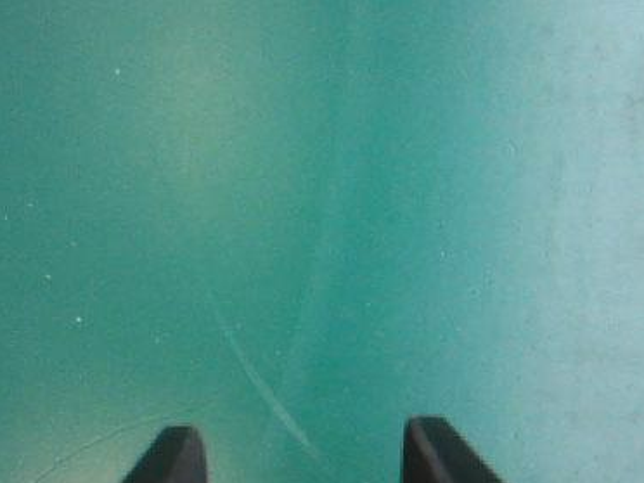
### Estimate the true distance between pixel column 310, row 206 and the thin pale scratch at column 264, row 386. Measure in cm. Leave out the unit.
6.0

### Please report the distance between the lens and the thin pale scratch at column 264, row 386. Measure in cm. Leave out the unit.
25.7

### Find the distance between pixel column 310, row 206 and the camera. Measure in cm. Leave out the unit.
27.7

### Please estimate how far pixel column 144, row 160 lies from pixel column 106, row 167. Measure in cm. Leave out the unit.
1.4

